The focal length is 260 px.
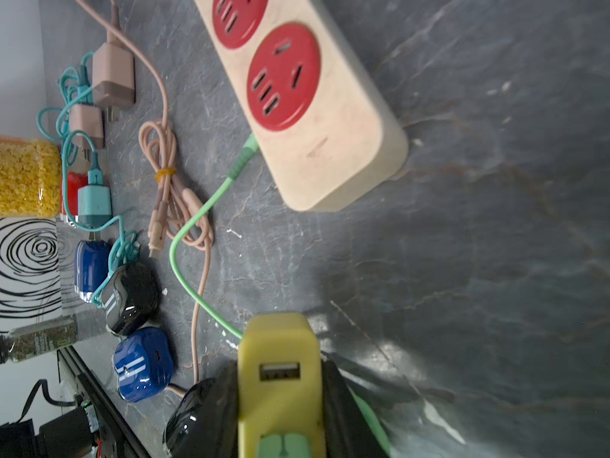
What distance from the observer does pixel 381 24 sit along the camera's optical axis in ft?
0.353

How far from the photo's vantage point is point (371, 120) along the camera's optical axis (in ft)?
0.275

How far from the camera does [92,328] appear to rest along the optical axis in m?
0.376

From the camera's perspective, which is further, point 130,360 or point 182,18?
point 130,360

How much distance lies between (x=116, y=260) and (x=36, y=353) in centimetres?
34.8

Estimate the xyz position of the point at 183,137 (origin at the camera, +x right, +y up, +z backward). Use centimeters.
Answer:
(-9.8, 6.8, -19.5)

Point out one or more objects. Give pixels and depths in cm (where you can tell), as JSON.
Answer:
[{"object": "yellow USB adapter", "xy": [278, 344], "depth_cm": 7.6}, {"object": "pink cable", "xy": [195, 317]}]

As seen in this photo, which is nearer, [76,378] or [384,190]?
[384,190]

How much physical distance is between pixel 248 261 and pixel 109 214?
0.793 feet

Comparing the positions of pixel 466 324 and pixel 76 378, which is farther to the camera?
pixel 76 378

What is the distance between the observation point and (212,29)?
0.404ft

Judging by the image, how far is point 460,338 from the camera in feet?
0.330

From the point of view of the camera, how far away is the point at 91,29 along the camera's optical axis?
0.296 m

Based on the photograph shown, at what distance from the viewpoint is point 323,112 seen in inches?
3.65

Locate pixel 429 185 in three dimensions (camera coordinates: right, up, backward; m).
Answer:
(0.046, 0.015, -0.102)

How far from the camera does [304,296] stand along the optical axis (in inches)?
5.45

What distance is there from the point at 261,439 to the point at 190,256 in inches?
6.13

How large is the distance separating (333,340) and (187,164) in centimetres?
15.9
